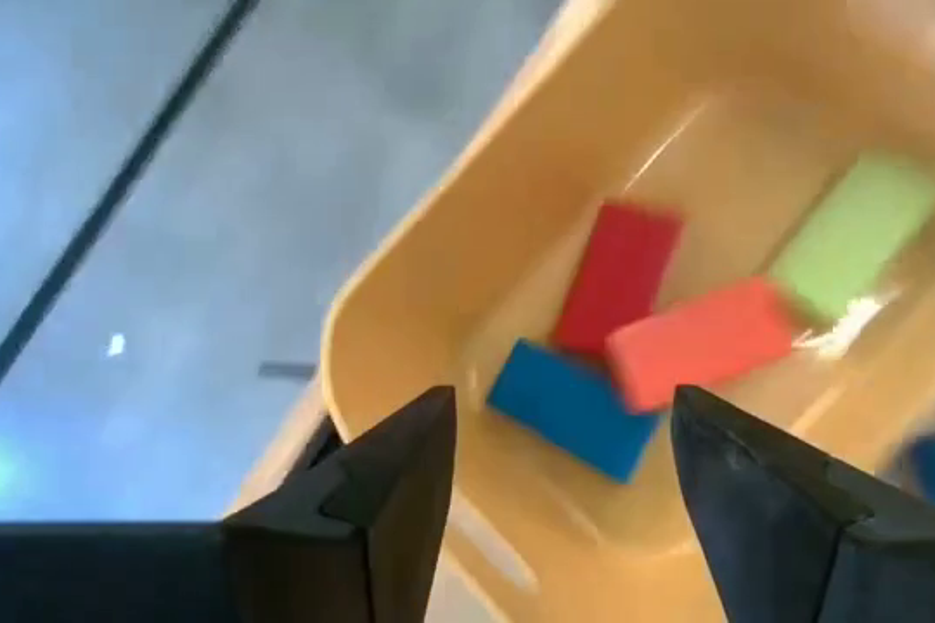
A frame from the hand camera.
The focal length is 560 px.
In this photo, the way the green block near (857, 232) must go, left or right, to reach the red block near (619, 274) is left.
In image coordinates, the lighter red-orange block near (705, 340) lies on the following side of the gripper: right.
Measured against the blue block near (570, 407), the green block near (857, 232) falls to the right in the image.
